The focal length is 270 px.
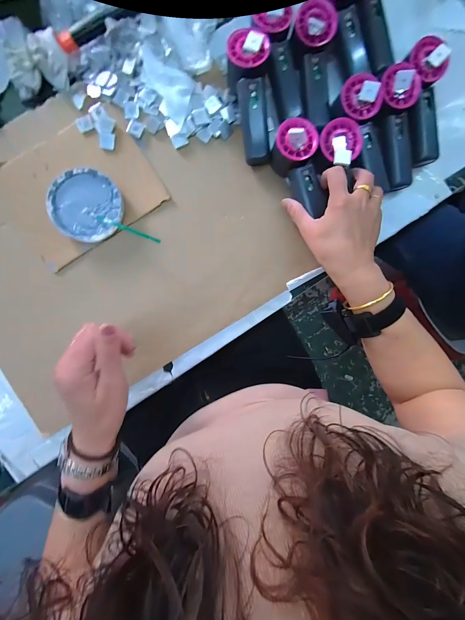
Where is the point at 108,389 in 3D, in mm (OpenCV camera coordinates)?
(-124, 79, 264)

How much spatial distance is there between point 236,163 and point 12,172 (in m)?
0.326

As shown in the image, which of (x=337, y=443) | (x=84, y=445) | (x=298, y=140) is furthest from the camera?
(x=298, y=140)

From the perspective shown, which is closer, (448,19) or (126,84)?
(126,84)

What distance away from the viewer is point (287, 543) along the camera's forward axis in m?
0.145

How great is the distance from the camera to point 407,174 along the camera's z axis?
393 millimetres

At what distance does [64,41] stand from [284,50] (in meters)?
0.304

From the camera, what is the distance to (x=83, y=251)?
1.298 feet

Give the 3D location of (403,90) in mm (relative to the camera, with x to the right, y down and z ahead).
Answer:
(241, -309, 374)

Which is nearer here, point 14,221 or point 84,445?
point 84,445

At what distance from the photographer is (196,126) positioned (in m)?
0.395

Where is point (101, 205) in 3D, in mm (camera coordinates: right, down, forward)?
(-192, -152, 388)

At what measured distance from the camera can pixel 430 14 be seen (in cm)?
41.9

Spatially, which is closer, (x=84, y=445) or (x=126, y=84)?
(x=84, y=445)

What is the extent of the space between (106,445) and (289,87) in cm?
52.6

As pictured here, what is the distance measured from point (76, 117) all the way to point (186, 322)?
34.4 cm

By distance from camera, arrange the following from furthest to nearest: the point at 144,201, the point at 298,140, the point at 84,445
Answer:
the point at 144,201 → the point at 298,140 → the point at 84,445

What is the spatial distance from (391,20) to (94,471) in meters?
0.722

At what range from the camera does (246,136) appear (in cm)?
38.3

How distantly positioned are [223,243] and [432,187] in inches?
13.96

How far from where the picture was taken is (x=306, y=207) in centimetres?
38.2

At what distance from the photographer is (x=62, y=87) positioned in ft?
1.284

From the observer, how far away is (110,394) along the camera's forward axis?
0.266m
